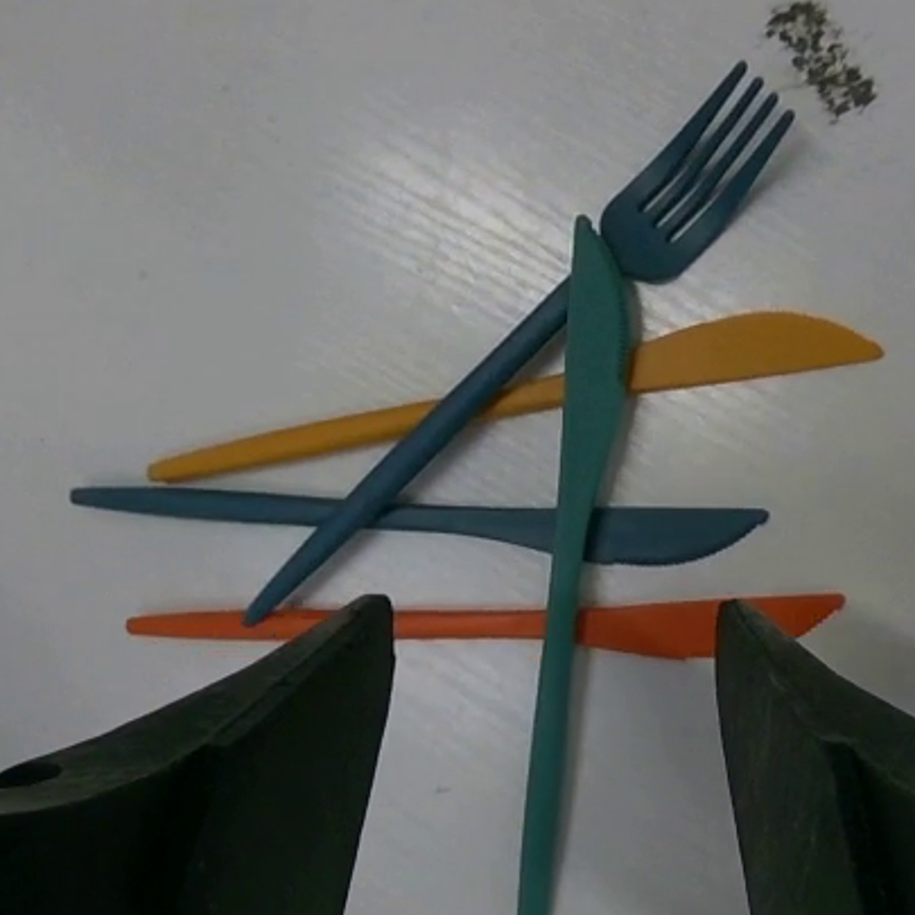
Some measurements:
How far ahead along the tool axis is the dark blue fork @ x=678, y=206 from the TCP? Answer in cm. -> around 9.9 cm
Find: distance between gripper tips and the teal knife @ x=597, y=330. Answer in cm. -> around 7.7 cm
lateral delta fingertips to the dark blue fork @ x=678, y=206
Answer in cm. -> 2.6 cm to the right
